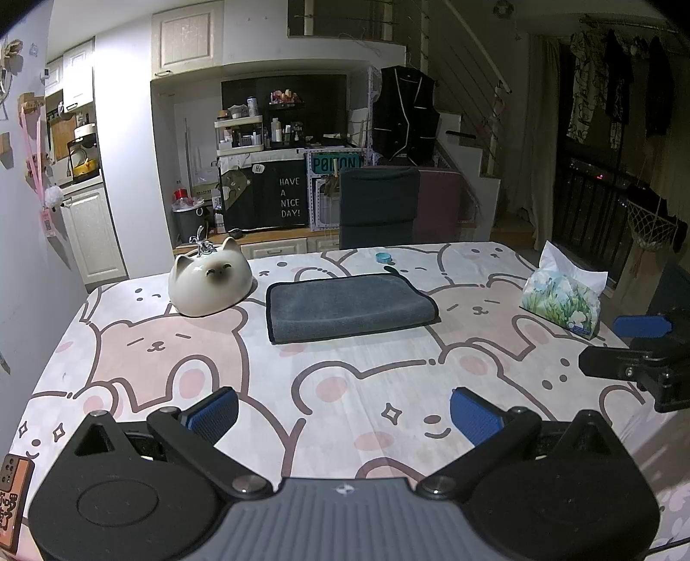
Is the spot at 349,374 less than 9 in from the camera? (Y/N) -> N
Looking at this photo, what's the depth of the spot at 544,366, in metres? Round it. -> 0.48 m
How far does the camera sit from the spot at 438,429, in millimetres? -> 392 mm
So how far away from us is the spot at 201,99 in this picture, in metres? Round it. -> 1.88 m
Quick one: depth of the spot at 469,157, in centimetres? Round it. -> 216 cm
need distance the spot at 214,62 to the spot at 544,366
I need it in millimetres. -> 2222 mm
